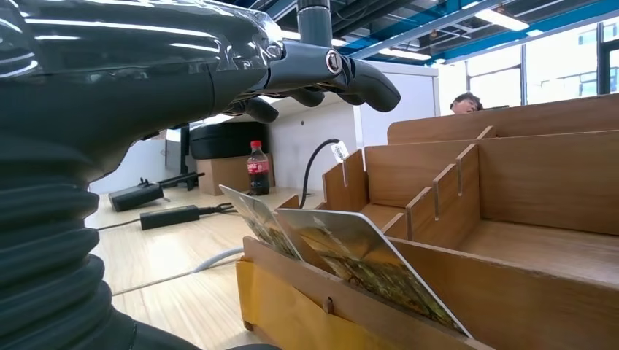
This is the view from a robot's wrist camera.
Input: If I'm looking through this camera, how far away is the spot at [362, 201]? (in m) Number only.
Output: 0.241
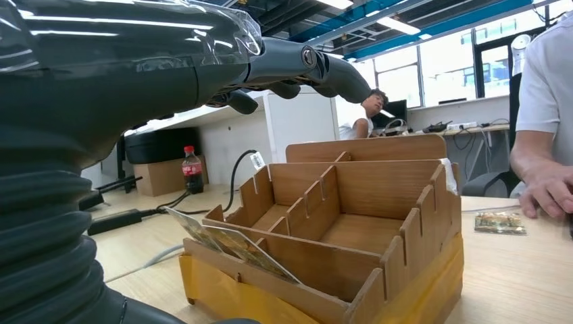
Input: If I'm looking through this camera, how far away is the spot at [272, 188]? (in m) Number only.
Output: 0.316
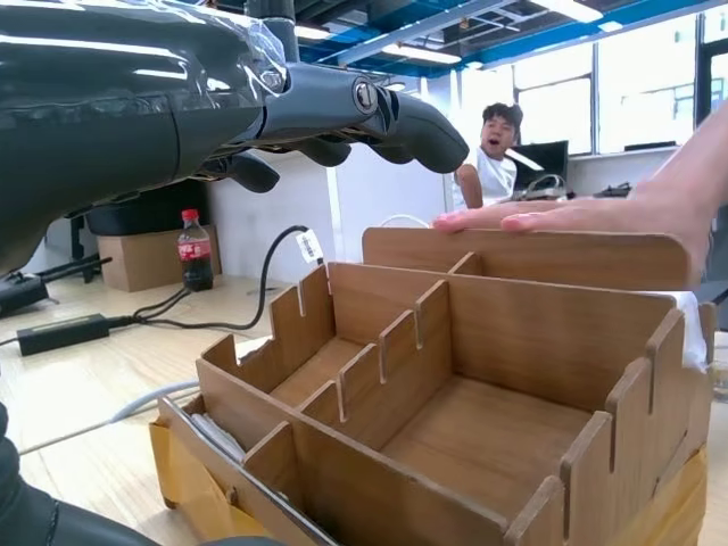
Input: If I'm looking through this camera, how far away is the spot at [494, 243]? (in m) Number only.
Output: 0.237
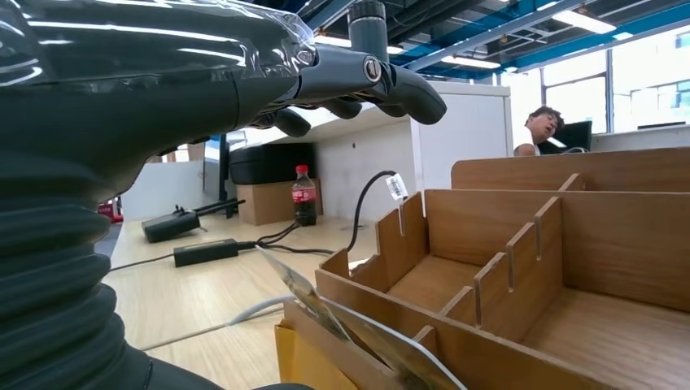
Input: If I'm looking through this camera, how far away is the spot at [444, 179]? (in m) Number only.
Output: 0.454
